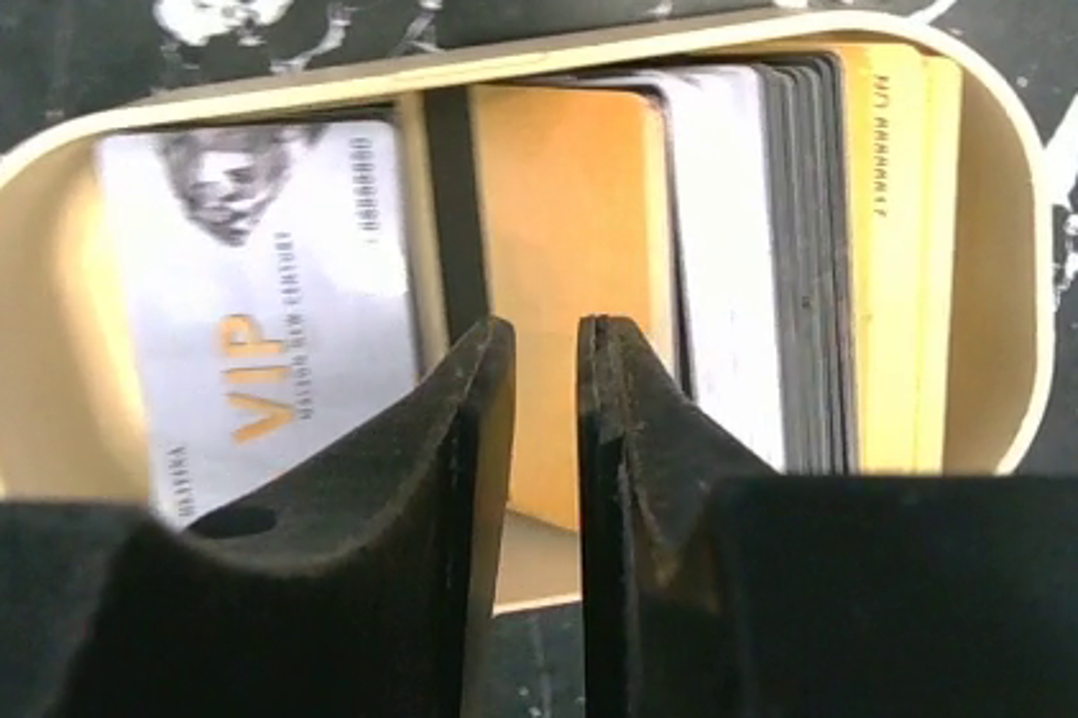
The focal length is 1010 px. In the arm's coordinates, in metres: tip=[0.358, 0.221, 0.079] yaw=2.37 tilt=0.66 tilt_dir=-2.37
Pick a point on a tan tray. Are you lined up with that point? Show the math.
Tan tray: at (31, 348)
Where the gripper would land if it went straight down: (545, 275)
Error right in the picture ≈ -0.093 m
Error up in the picture ≈ -0.015 m
Picture right, in the arm's axes = (cos(yaw), sin(yaw)) = (cos(2.37), sin(2.37)) = (-0.717, 0.697)
Picture up, in the arm's axes = (-sin(yaw), cos(yaw)) = (-0.697, -0.717)
Move = error right · picture right + error up · picture up = -0.093 · (-0.717, 0.697) + (-0.015) · (-0.697, -0.717) = (0.077, -0.054) m
New position = tip + move = (0.358, 0.221) + (0.077, -0.054) = (0.435, 0.167) m
Length of the move = √(0.077² + (-0.054)²) = 0.094 m
Lined up (within 0.02 m)? 0.094 ≥ 0.02, so no
